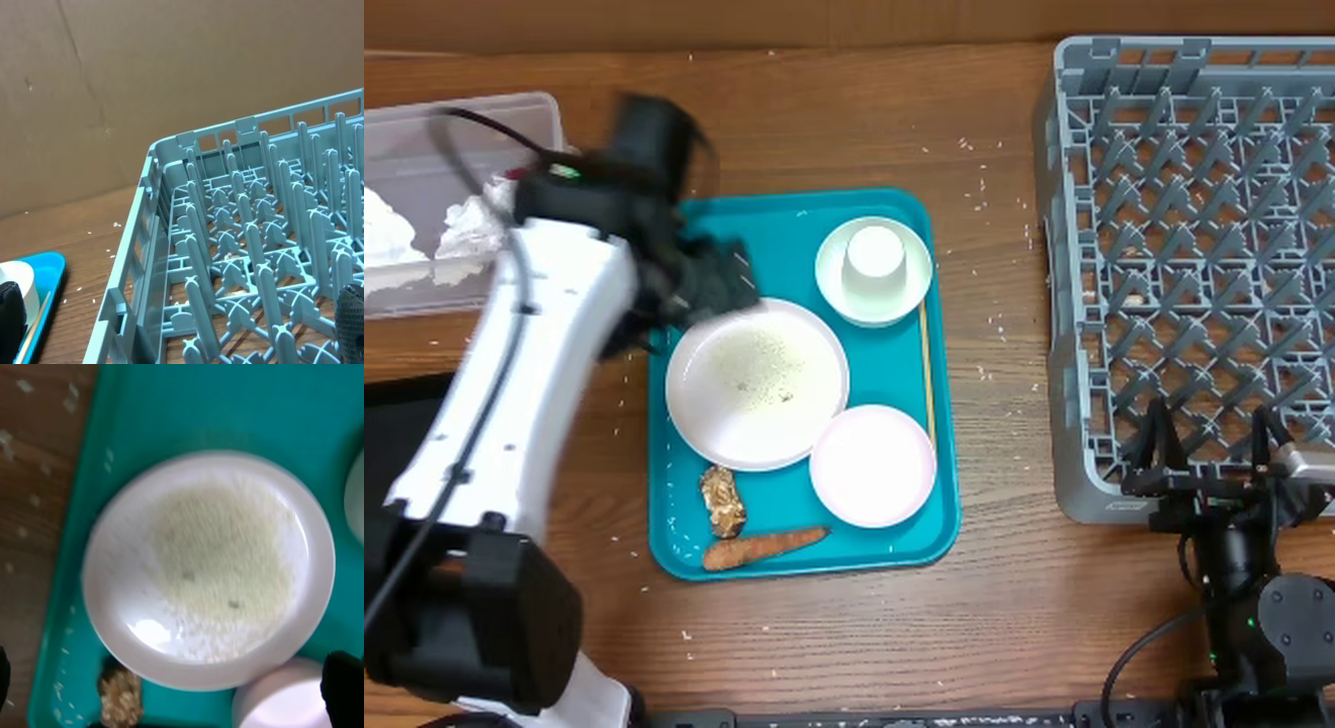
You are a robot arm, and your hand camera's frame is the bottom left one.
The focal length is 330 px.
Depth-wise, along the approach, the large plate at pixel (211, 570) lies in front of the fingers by 14 centimeters.
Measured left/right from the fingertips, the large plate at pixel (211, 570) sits 3 centimeters to the right.
